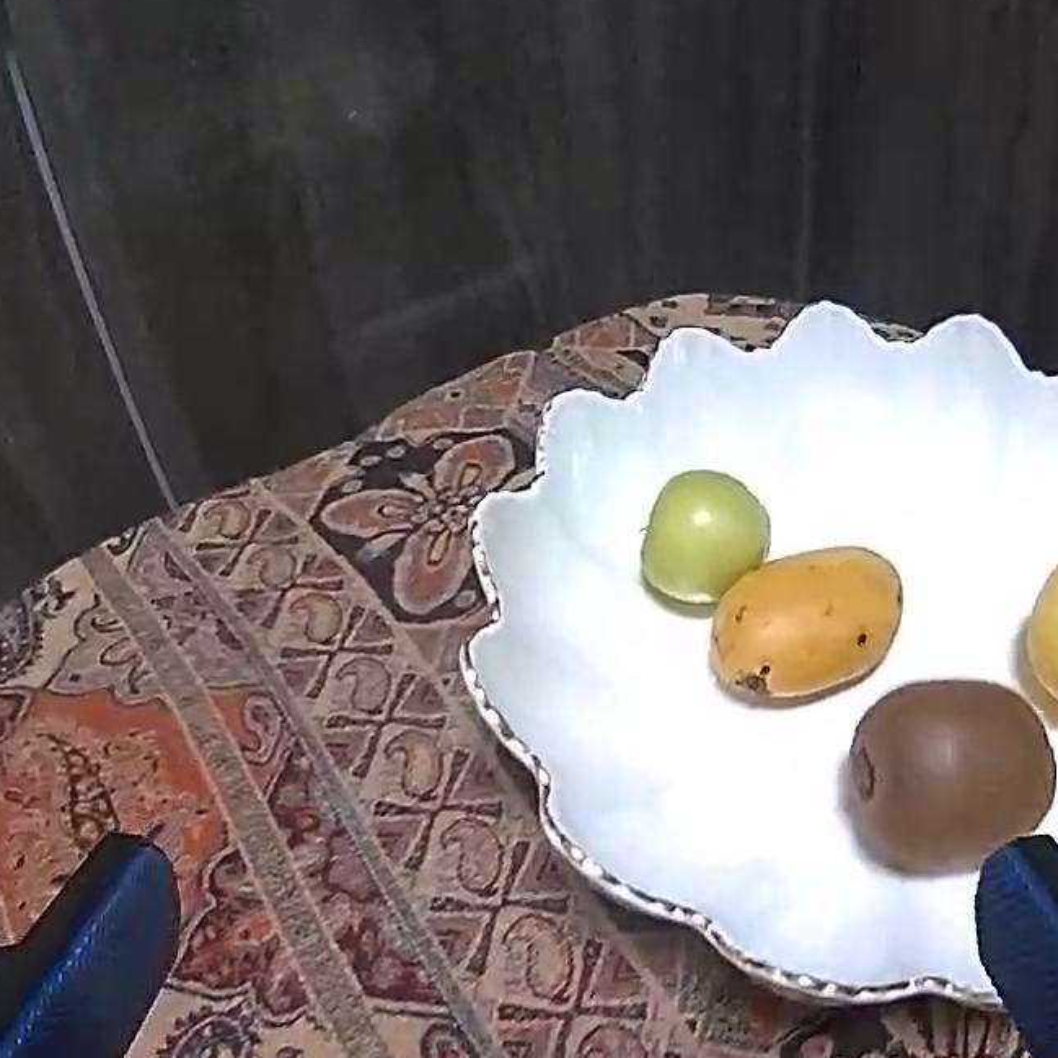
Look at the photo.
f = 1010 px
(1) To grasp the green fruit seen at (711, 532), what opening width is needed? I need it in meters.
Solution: 0.042 m
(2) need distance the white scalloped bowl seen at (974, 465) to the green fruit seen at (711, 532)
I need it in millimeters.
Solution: 121 mm
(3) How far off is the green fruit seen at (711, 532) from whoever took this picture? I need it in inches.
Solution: 13.4 in
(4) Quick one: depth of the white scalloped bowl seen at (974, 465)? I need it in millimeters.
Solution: 376 mm
